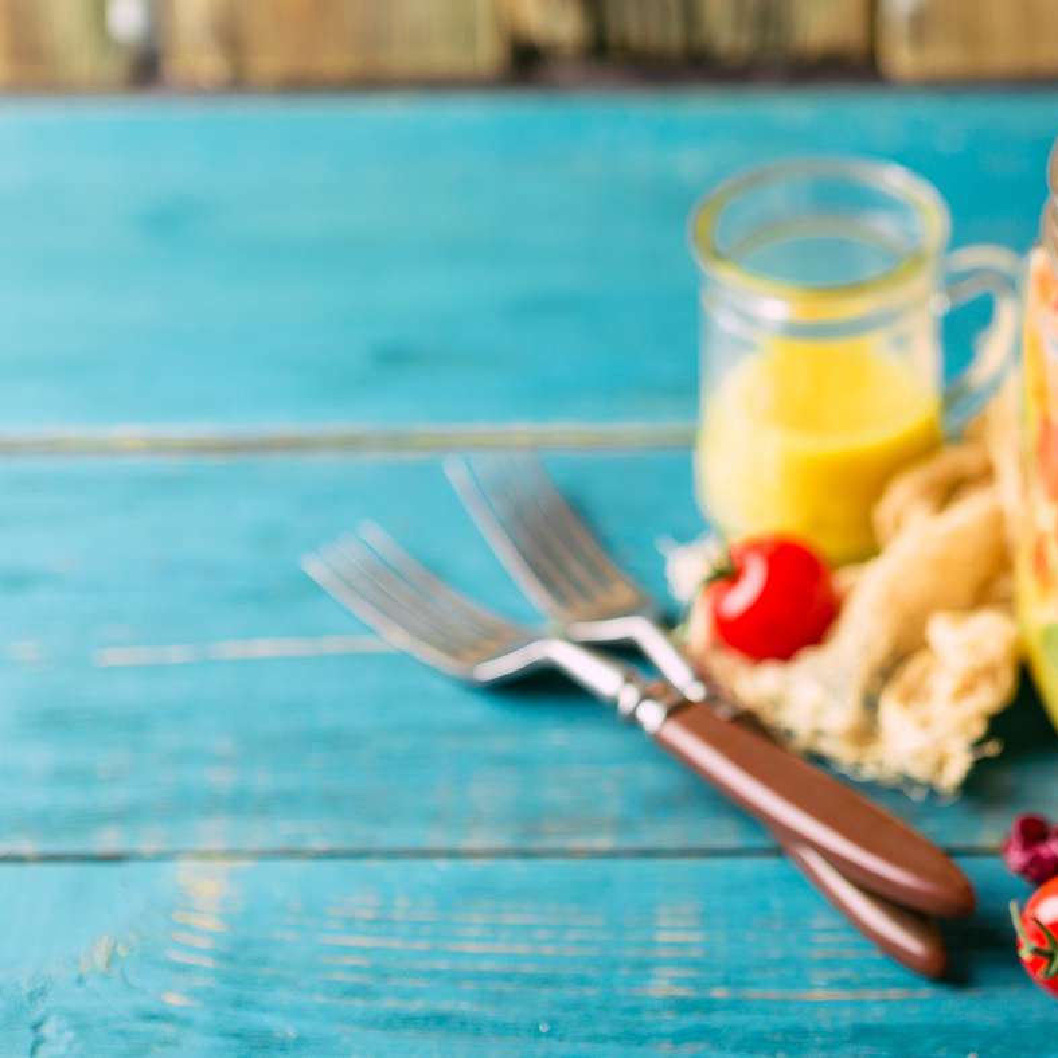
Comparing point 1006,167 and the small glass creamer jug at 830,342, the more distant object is point 1006,167.
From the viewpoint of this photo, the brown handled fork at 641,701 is 24.0 inches away.
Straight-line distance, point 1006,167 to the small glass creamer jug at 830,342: 5.6 inches.
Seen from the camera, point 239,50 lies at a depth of 33.0 inches.
